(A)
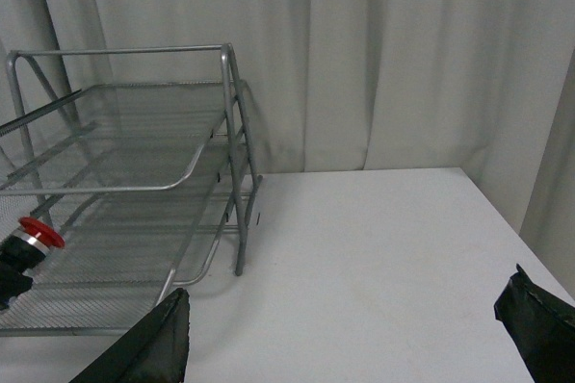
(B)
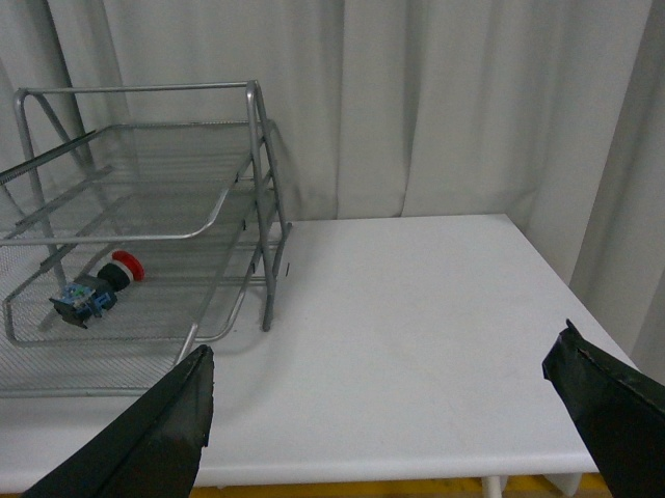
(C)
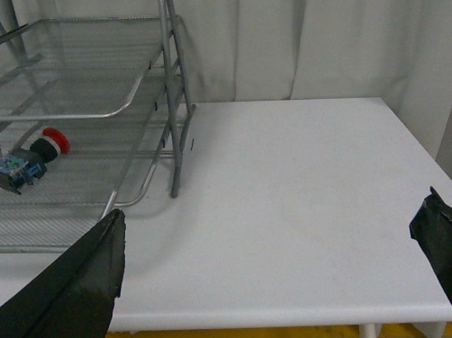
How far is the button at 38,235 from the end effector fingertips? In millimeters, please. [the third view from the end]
349 millimetres.

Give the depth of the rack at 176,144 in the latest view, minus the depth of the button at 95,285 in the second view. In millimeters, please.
148 millimetres.

